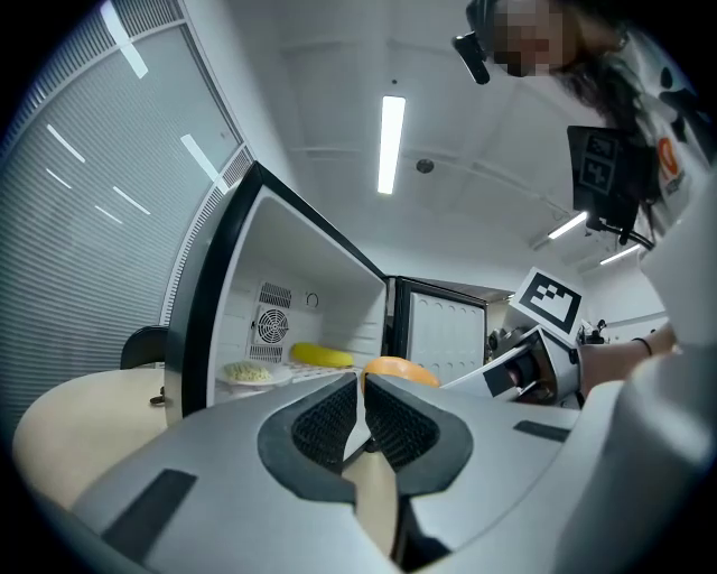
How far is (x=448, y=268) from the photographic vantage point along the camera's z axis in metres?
3.112

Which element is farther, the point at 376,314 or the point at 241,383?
the point at 376,314

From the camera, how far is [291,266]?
36.4 centimetres

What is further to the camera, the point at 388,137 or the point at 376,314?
the point at 388,137

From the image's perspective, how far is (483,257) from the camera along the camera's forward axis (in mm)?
3157

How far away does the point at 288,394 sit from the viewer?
0.241 ft

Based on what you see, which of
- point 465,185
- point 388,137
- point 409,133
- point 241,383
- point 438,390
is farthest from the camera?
point 465,185

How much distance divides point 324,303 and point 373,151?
267.4 cm

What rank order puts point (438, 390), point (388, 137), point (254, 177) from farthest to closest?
1. point (388, 137)
2. point (254, 177)
3. point (438, 390)

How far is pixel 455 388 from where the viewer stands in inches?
3.90

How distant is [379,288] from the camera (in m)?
0.455

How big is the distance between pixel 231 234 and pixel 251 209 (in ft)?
0.121

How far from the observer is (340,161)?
2344mm

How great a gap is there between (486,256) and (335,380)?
4208mm

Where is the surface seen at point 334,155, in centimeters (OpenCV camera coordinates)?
(-39.9, -207.2, 222.8)

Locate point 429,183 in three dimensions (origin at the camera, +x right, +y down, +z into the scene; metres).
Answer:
(1.244, -1.872, 2.619)

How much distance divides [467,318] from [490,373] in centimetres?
50.4

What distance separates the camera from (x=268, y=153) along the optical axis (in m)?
1.428

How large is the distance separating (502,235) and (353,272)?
4.599 m

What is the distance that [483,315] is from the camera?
54.3 cm

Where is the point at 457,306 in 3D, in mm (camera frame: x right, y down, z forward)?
(320, 62, 509)

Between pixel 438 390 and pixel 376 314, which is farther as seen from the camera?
pixel 376 314

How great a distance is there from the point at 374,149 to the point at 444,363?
9.342 ft
